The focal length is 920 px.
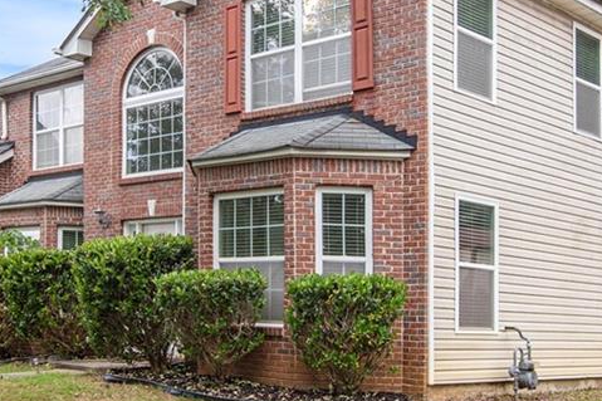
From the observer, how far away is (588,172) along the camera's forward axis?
1345cm

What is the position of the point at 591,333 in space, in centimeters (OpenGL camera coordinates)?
(400, -183, -1326)

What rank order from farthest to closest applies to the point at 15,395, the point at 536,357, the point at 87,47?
the point at 87,47 > the point at 536,357 > the point at 15,395

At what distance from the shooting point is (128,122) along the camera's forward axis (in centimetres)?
1555

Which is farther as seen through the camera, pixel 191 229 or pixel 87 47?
pixel 87 47

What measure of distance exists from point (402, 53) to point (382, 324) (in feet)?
10.5

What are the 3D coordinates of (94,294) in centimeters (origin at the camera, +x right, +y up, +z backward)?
(-268, -122, -1190)

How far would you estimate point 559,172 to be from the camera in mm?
12832

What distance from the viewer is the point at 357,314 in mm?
9798

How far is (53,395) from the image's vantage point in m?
10.1

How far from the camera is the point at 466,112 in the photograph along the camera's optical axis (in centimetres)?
1121

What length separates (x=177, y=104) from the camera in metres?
14.9

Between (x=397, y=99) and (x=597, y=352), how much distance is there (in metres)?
5.12

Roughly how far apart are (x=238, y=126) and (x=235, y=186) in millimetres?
1540

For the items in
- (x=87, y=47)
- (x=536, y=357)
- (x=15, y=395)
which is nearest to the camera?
(x=15, y=395)

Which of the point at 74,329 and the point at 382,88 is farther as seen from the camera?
the point at 74,329

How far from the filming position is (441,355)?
34.6 ft

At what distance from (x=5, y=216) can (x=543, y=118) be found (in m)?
9.91

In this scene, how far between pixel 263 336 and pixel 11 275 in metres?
5.37

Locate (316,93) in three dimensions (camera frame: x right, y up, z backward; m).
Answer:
(0.19, 1.38, -11.82)

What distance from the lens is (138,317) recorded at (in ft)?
38.1

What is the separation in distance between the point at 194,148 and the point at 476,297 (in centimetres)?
441

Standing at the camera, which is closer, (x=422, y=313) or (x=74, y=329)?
(x=422, y=313)
